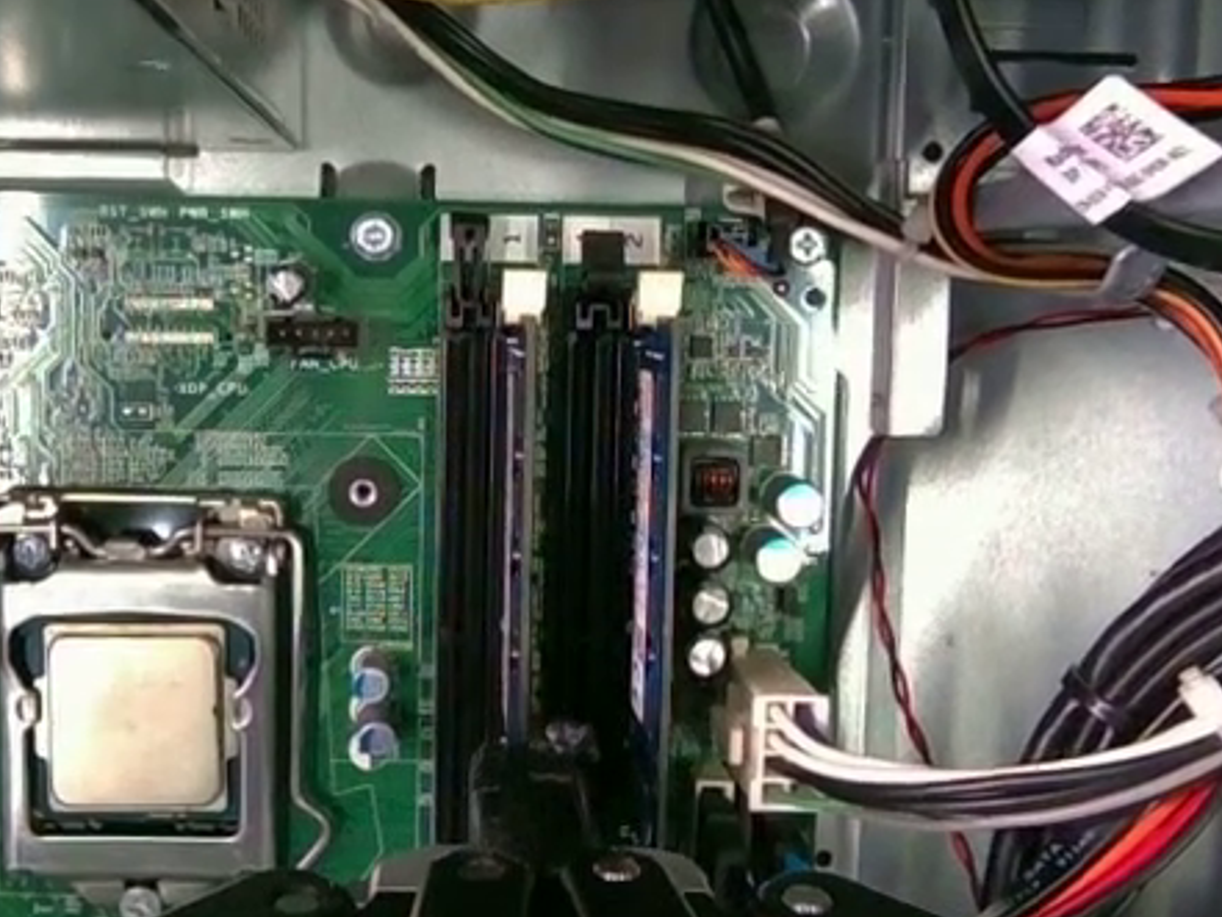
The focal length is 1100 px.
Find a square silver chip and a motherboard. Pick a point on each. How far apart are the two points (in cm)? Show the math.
Square silver chip: pixel (134, 735), depth: about 18.4 cm
Motherboard: pixel (65, 563), depth: about 18.3 cm
Offset in the image plane: about 3.1 cm
Depth offset = 18.4 - 18.3 = 0.1 cm
Total distance = sqrt(offset in the image plane^2 + depth offset^2) = sqrt(3.1^2 + 0.1^2) = 3.1 cm
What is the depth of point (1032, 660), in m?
0.208
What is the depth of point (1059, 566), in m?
0.207
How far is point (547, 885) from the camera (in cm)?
10.8
